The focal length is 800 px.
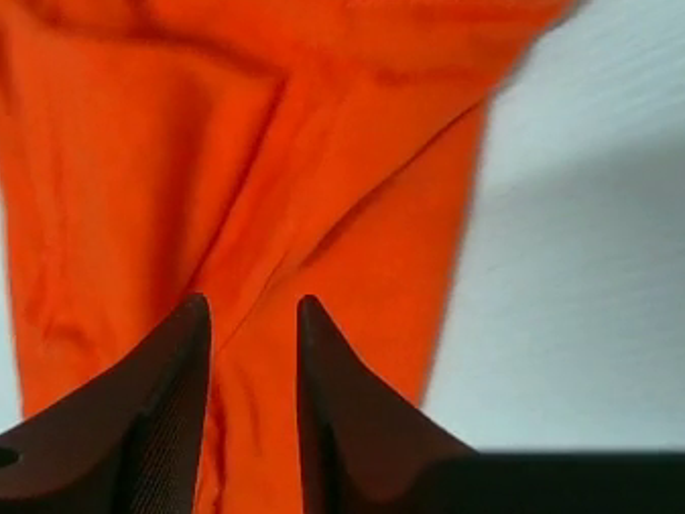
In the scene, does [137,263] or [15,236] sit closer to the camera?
[137,263]

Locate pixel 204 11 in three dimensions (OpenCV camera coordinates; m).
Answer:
(-0.044, -0.079, 0.250)

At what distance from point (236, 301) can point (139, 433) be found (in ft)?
0.664

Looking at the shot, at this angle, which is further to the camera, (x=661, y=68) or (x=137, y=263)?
(x=137, y=263)

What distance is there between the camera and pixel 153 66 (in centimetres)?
25.5

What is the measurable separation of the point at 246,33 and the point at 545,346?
13.4 centimetres

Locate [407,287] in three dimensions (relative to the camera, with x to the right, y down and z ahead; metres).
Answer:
(0.020, 0.010, 0.259)

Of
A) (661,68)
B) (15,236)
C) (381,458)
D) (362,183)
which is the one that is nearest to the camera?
(381,458)

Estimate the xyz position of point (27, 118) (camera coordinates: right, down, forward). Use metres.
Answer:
(-0.125, -0.055, 0.306)

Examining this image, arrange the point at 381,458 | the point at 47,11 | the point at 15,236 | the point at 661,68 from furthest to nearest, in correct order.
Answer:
the point at 15,236, the point at 47,11, the point at 661,68, the point at 381,458

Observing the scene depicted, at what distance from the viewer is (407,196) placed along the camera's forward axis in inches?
9.64

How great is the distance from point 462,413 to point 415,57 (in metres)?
0.126

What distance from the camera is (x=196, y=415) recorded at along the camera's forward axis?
13.3 cm

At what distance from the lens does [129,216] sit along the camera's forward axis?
0.913 ft

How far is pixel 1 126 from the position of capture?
322mm

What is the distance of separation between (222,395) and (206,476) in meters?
0.040

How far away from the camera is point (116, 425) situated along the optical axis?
0.281 feet

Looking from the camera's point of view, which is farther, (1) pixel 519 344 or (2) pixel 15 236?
(2) pixel 15 236

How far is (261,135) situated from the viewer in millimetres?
259

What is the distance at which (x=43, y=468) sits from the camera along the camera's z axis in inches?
2.82

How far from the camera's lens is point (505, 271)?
0.245 metres

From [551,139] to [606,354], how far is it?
0.068 meters

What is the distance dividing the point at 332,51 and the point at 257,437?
0.161 meters
